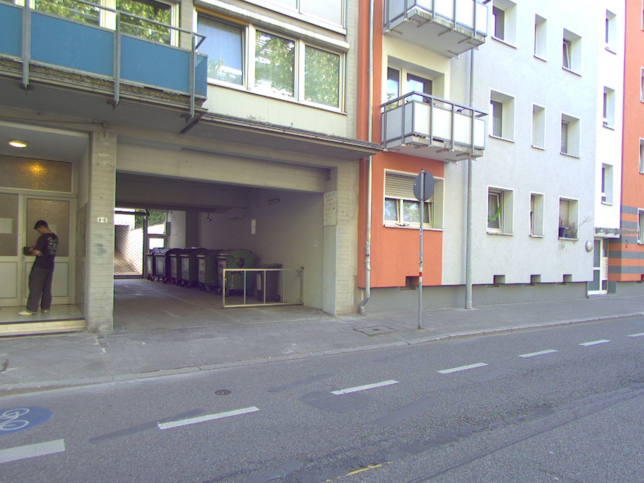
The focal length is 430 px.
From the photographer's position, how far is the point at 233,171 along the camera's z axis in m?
9.27

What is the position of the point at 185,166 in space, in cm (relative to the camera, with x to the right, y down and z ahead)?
(-278, -148, 861)

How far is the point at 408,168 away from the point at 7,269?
9431mm

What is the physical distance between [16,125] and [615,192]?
19.7m

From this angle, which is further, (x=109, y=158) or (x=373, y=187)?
(x=373, y=187)

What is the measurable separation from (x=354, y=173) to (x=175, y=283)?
9.01m

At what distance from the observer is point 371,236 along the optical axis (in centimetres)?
1050

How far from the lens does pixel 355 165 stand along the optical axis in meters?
10.4

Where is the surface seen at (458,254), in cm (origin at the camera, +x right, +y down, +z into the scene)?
(379, 35, 1237)

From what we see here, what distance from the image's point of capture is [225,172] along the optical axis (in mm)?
9140

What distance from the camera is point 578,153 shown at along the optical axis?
16.0 metres

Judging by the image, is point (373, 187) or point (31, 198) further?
point (373, 187)

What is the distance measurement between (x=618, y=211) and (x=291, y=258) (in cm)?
1373

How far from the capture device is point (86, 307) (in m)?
7.06

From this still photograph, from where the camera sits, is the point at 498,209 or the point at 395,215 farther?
the point at 498,209

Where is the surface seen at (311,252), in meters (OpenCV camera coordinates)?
(-0.29, 0.27, 11.19)

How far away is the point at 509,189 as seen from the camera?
1375 centimetres

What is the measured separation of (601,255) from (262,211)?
1373cm

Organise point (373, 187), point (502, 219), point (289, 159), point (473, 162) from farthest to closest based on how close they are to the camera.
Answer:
point (502, 219) → point (473, 162) → point (373, 187) → point (289, 159)

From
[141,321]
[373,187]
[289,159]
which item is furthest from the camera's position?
[373,187]

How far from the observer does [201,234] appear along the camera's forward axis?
718 inches

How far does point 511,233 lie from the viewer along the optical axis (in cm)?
1380

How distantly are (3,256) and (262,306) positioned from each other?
5.61 metres
